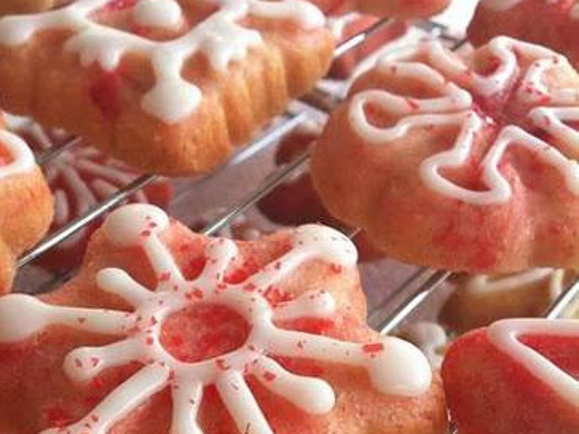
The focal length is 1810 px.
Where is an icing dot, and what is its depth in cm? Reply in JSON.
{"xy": [134, 224], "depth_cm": 28.9}
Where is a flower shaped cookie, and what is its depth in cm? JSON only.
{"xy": [200, 402], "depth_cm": 26.2}
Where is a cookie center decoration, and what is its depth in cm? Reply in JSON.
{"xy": [187, 382], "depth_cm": 26.3}
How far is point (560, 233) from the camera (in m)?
0.30
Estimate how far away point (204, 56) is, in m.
0.32
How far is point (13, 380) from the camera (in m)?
0.27
